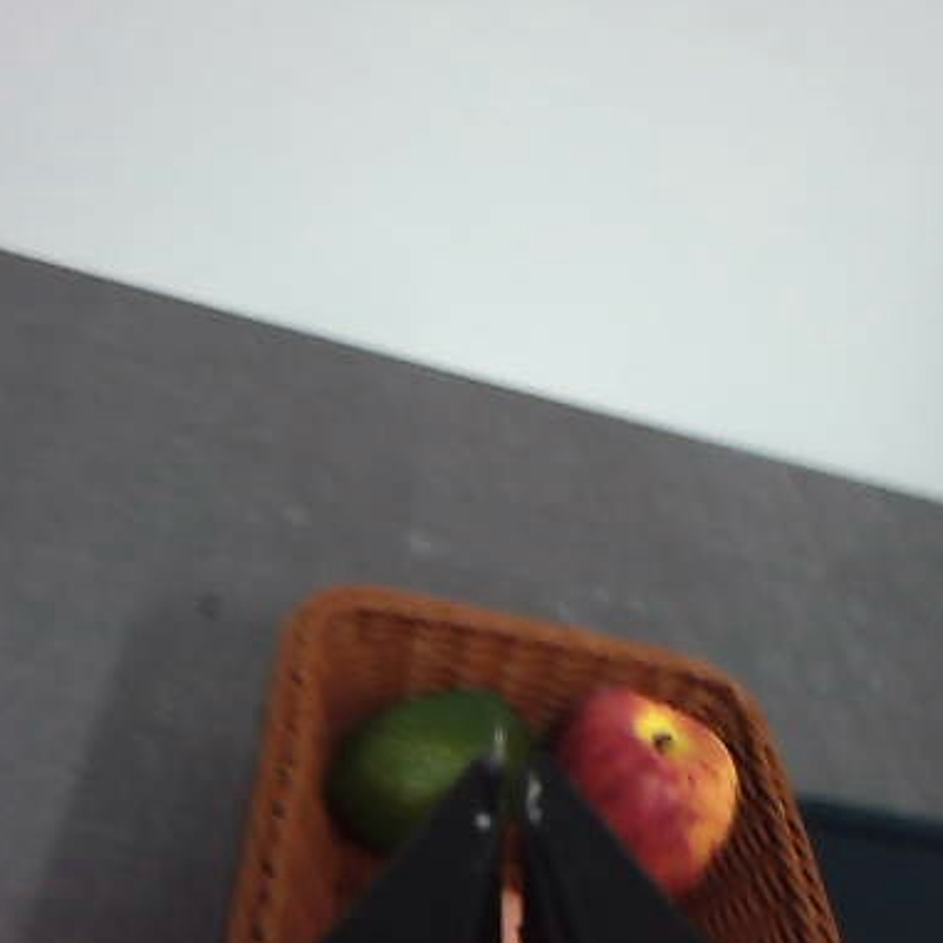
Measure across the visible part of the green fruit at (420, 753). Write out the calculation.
Physical size ≈ 7.3 cm
Edges: (332, 818), (500, 696)
Apparent size = √((500 − 332)² + (818 − 696)²) = 208 px
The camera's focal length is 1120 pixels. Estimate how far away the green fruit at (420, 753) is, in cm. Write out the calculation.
Depth = focal length × physical size ÷ apparent size = 1120 × 7.3 ÷ 208 = 39.3 cm
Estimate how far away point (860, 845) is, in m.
0.510
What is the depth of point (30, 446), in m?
0.553
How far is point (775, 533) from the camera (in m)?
0.722
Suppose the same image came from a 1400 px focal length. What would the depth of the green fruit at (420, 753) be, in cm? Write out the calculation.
Depth = focal length × physical size ÷ apparent size = 1400 × 7.3 ÷ 208 = 49.1 cm
